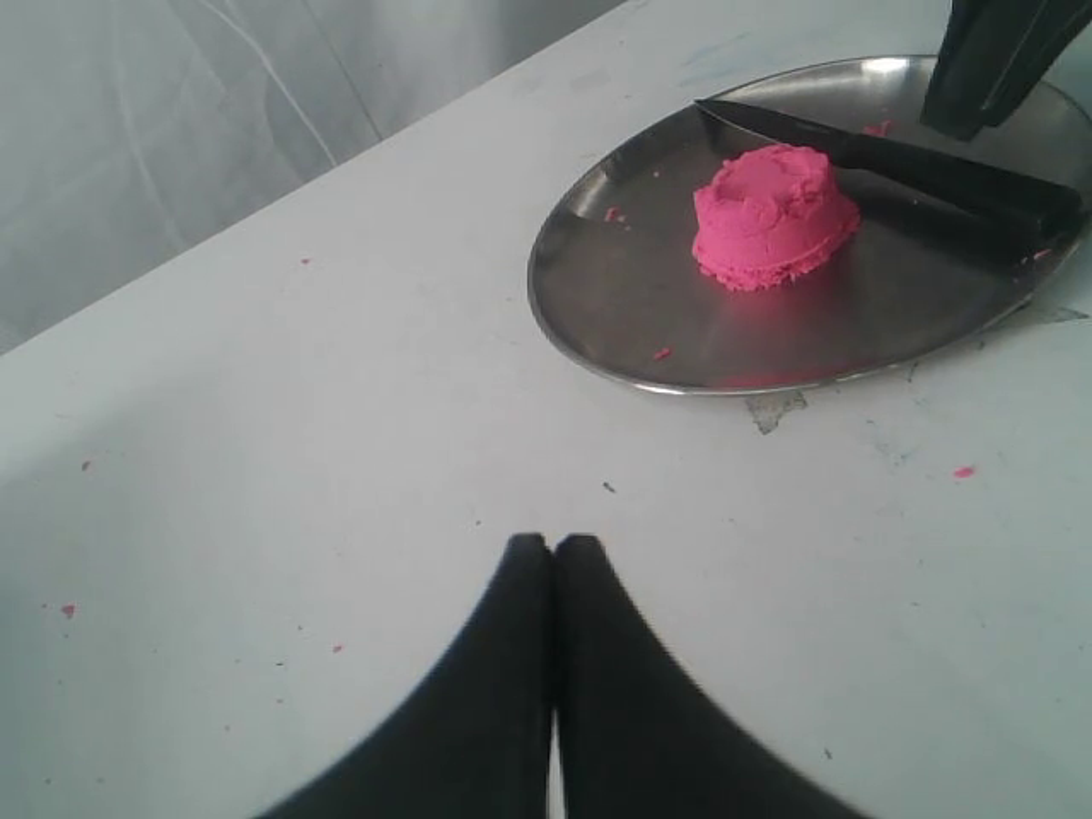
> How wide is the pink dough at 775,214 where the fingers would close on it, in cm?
6.9 centimeters
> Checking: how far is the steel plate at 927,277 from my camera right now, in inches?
13.8 inches
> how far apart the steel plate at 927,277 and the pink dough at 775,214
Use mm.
67 millimeters
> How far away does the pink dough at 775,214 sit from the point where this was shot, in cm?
36.3 centimeters
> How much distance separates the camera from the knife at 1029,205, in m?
0.328 meters
